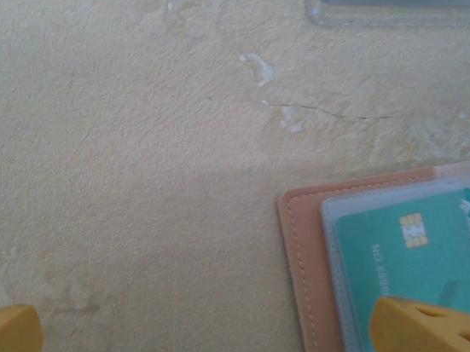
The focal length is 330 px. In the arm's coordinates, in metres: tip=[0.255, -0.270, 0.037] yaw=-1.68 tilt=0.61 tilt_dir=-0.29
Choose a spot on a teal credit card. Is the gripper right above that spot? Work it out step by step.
Teal credit card: pixel (409, 249)
Spot straight below the gripper: (194, 302)
Error right in the picture ≈ 0.072 m
Error up in the picture ≈ 0.018 m
Picture right, in the arm's axes = (cos(yaw), sin(yaw)) = (cos(-1.68), sin(-1.68)) = (-0.109, -0.994)
Picture up, in the arm's axes = (-sin(yaw), cos(yaw)) = (0.994, -0.109)
Move = error right × picture right + error up × picture up = 0.072 × (-0.109, -0.994) + 0.018 × (0.994, -0.109) = (0.010, -0.074) m
Target = tip + move = (0.255, -0.270) + (0.010, -0.074) = (0.265, -0.344) m
Distance to move = √(0.010² + (-0.074)²) = 0.075 m
Lined up (within 0.02 m)? 0.075 ≥ 0.02, so no
